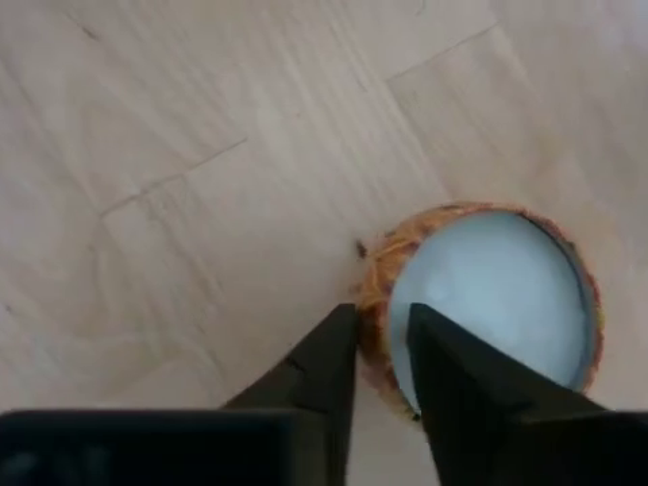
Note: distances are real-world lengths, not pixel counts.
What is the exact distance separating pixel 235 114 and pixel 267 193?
26 mm

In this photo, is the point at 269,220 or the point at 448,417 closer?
the point at 448,417

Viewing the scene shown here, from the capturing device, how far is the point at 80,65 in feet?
0.41

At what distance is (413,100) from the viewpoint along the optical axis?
0.14 metres

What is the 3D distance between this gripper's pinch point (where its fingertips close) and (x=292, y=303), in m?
0.03

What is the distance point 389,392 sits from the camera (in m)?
0.10

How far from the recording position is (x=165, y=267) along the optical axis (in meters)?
0.12

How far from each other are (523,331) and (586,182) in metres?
0.08

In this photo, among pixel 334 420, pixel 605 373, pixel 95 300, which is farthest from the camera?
pixel 605 373

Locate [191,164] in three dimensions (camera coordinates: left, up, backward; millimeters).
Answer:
(39, 23, -129)

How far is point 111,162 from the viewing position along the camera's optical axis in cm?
12.4

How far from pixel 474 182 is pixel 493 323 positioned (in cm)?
5.8

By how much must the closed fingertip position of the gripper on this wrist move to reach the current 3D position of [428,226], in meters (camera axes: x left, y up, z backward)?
(-0.012, 0.023, 0.001)

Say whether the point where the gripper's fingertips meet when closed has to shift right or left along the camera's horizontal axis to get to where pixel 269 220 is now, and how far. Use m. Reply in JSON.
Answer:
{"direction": "left", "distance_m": 0.030}

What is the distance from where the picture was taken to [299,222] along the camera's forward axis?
0.13 meters

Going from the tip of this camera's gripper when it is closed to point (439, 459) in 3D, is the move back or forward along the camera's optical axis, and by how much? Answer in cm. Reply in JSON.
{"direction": "back", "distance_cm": 2.6}

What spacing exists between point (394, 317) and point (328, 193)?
0.05 m

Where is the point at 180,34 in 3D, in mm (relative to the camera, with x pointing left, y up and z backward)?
(43, 62, -131)

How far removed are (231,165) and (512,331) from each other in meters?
0.09

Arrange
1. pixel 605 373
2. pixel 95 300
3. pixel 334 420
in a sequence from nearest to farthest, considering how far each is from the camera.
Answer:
pixel 334 420 → pixel 95 300 → pixel 605 373

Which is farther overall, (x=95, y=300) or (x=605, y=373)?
(x=605, y=373)

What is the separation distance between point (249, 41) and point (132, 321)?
0.09m

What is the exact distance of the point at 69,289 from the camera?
4.73 inches

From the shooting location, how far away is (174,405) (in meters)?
0.12

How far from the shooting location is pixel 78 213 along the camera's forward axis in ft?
0.40

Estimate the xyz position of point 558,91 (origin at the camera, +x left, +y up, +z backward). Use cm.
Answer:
(-8.4, 5.4, -15.4)

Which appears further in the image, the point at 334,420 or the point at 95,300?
the point at 95,300
